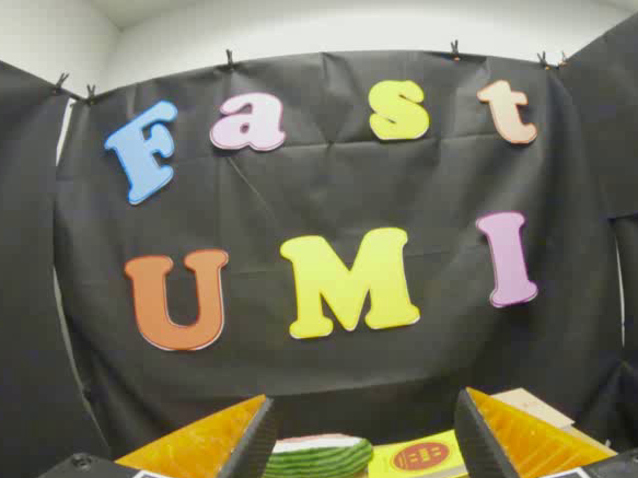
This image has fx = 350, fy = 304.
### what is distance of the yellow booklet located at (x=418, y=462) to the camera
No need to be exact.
61 cm

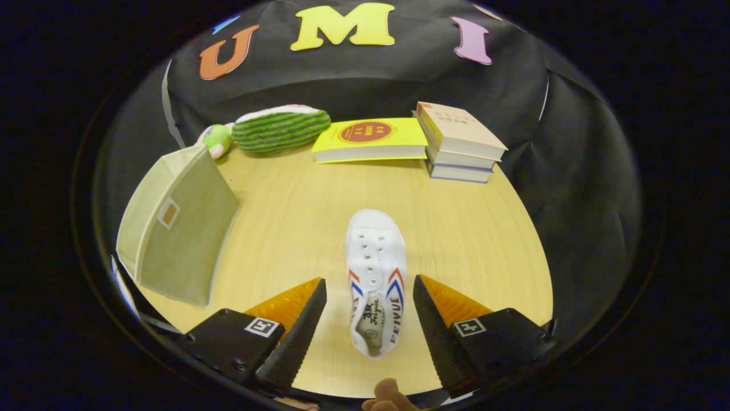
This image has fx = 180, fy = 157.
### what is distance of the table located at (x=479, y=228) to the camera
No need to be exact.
31 cm

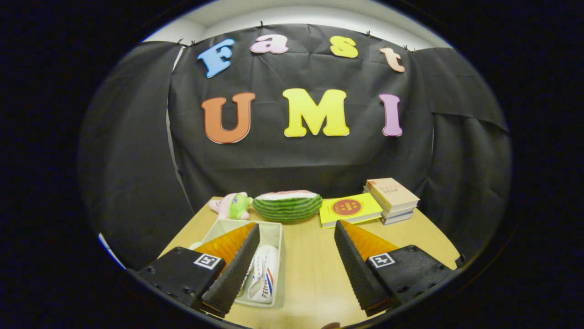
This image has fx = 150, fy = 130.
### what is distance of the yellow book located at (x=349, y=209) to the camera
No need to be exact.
58 cm

